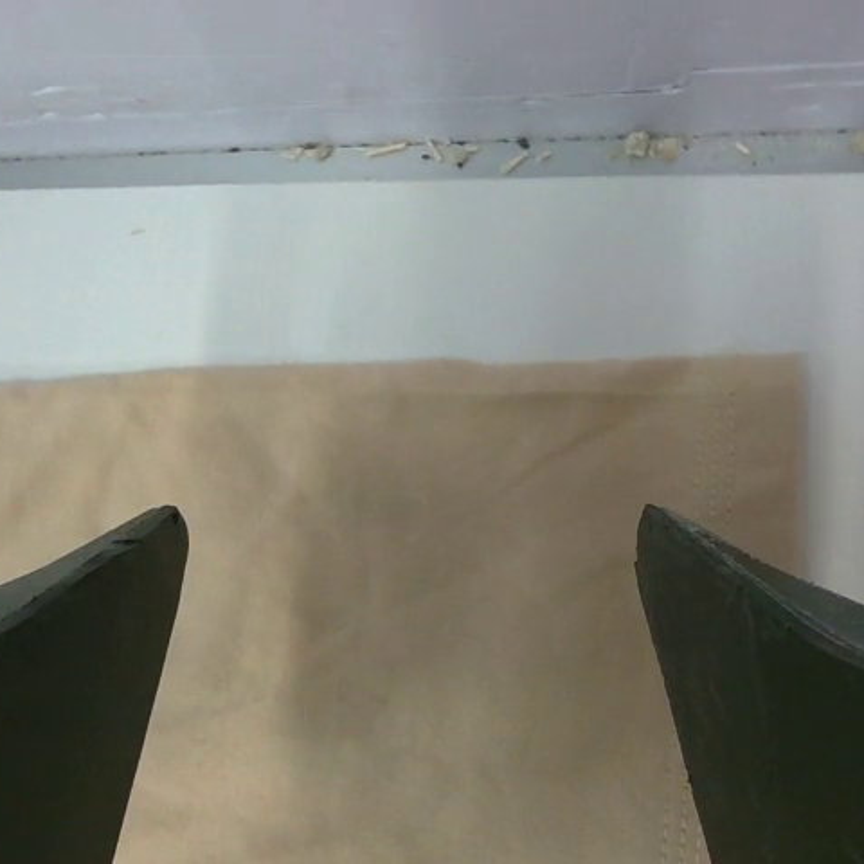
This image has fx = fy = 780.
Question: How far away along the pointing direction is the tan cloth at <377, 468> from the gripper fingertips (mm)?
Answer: 33 mm

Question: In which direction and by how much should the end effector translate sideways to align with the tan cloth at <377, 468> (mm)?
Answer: left: 8 mm

